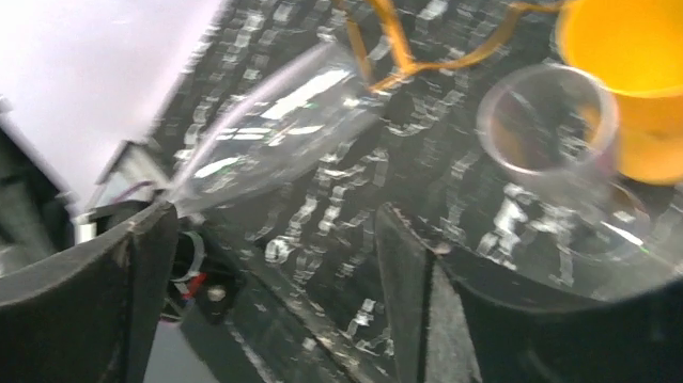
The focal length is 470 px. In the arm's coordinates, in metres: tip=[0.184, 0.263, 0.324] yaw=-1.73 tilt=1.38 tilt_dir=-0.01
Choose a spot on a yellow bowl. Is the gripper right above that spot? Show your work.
Yellow bowl: at (655, 18)
Where the gripper would land: (518, 312)
Gap right in the picture: about 0.138 m
Gap up in the picture: about 0.141 m
Picture right, in the arm's axes = (cos(yaw), sin(yaw)) = (cos(-1.73), sin(-1.73)) = (-0.159, -0.987)
Picture up, in the arm's axes = (-sin(yaw), cos(yaw)) = (0.987, -0.159)
Move = gap right * picture right + gap up * picture up = 0.138 * (-0.159, -0.987) + 0.141 * (0.987, -0.159) = (0.117, -0.159) m
New position = tip + move = (0.184, 0.263) + (0.117, -0.159) = (0.301, 0.104) m
Distance to move = sqrt(0.117^2 + (-0.159)^2) = 0.197 m
Lined up (within 0.02 m)? 0.197 >= 0.02, so no
